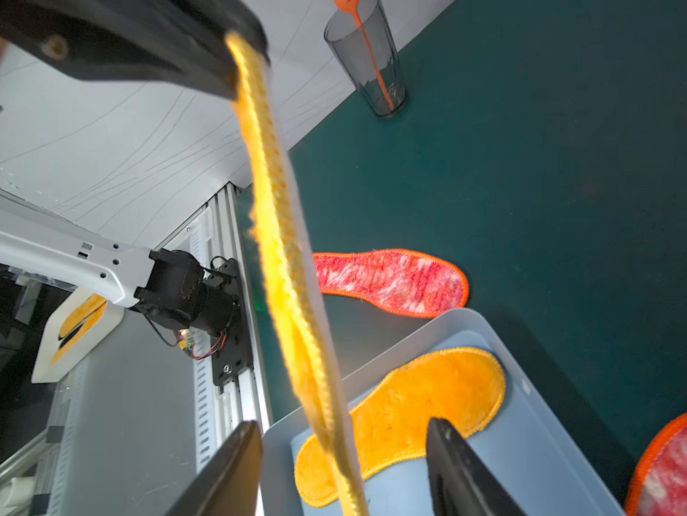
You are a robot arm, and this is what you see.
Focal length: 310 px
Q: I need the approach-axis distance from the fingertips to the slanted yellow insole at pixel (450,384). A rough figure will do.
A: about 6 inches
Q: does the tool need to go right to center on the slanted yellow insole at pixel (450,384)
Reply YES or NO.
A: YES
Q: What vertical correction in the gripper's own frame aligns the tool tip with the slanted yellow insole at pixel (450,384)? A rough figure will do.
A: 5 inches down
